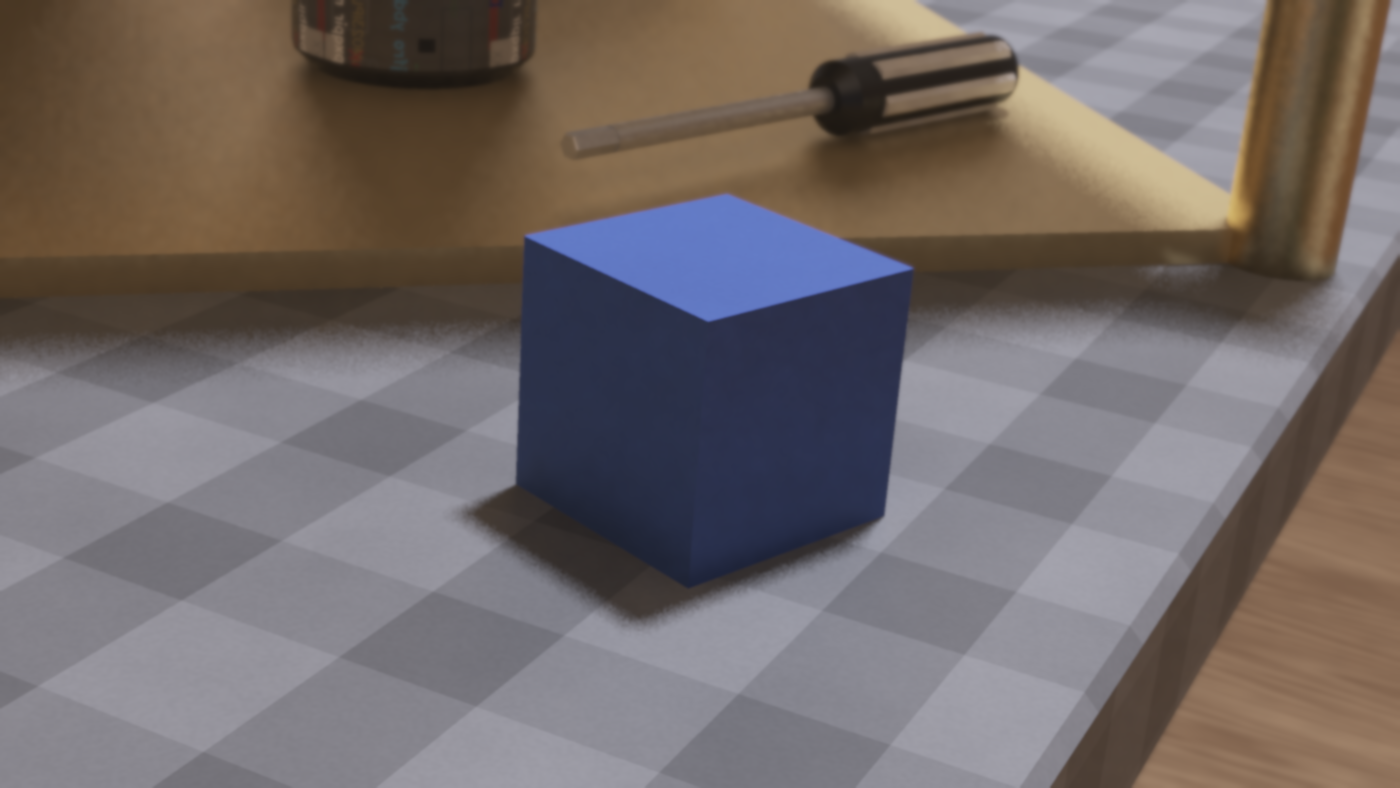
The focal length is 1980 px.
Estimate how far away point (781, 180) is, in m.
0.375
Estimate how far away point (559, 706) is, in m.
0.213
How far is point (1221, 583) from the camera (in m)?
0.283
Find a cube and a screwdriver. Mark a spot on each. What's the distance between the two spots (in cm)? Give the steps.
Cube: at (709, 382), depth ≈ 22.9 cm
Screwdriver: at (843, 96), depth ≈ 39.6 cm
Offset across the image ≈ 6.5 cm
Depth offset = 39.6 - 22.9 = 16.7 cm
Total distance = √(offset across the image² + depth offset²) = √(6.5² + 16.7²) = 17.9 cm
